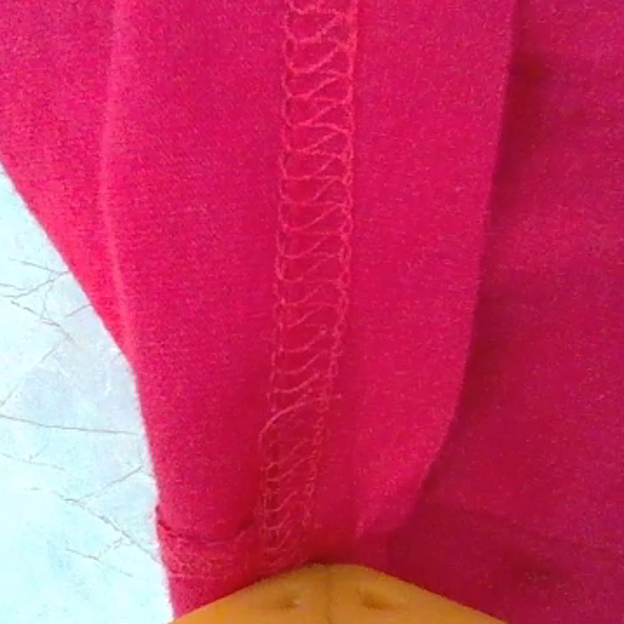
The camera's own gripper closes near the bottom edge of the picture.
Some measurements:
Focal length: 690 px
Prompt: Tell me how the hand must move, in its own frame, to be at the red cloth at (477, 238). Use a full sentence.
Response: The fingertips will meet the red cloth at (477, 238) after a gripper-frame move of 16 mm right, 50 mm up and 5 mm forward.

